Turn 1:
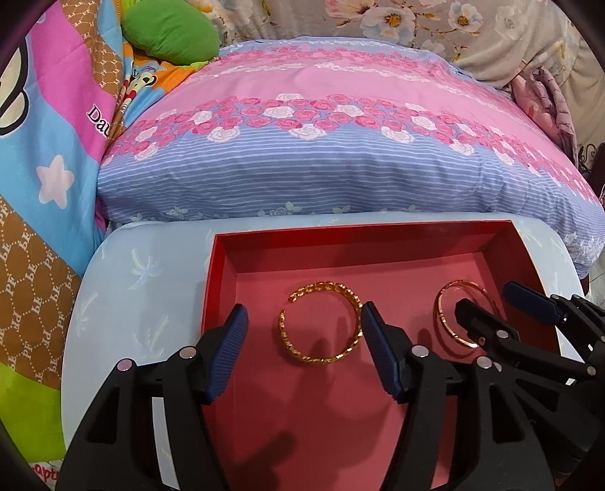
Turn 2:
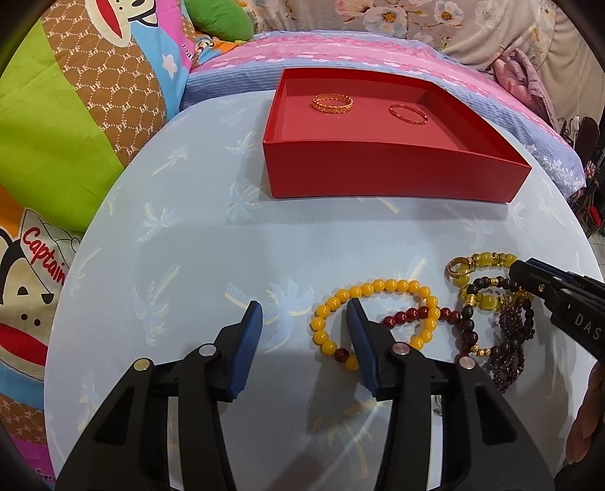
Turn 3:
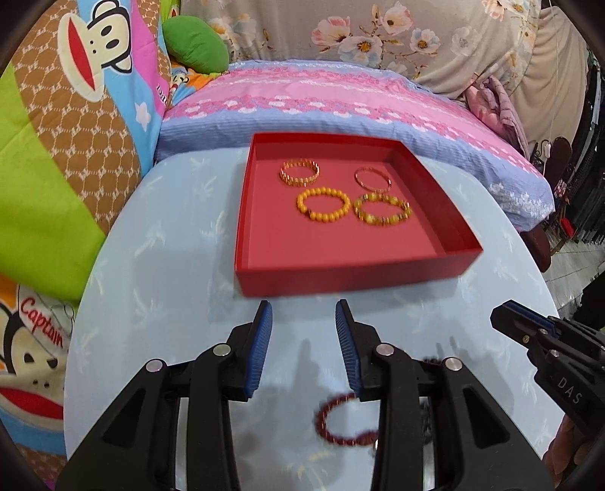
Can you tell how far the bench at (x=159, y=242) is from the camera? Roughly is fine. 235 mm
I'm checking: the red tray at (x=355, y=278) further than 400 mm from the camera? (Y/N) N
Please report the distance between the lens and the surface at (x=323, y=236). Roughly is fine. 254 mm
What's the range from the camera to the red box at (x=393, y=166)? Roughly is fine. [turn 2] 145 mm
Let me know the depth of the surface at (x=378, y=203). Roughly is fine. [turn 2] 168 mm
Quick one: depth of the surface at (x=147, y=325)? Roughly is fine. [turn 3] 173 mm
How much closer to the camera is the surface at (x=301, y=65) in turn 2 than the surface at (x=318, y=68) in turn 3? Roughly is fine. 472 mm
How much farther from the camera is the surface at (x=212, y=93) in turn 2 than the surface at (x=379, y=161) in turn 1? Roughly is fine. 157 mm
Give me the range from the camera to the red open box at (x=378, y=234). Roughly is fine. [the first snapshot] 147 mm
